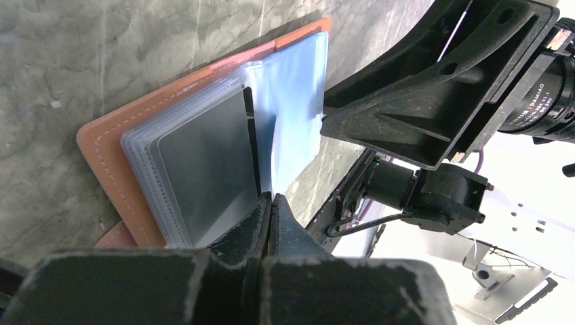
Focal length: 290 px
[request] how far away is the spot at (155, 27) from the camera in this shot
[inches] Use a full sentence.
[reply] In camera coordinates, the spot at (155, 27) has a depth of 3.9 inches.
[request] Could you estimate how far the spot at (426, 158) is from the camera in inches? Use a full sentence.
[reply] The spot at (426, 158) is at a depth of 7.7 inches.
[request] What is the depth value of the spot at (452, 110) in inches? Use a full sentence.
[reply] The spot at (452, 110) has a depth from the camera of 7.1 inches.
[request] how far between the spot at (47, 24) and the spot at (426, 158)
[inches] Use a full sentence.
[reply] The spot at (47, 24) and the spot at (426, 158) are 7.9 inches apart.
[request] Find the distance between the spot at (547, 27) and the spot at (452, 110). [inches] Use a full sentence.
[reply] The straight-line distance between the spot at (547, 27) and the spot at (452, 110) is 2.2 inches.
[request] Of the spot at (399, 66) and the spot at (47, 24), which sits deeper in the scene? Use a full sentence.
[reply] Between the spot at (47, 24) and the spot at (399, 66), the one that lies farther from the camera is the spot at (399, 66).
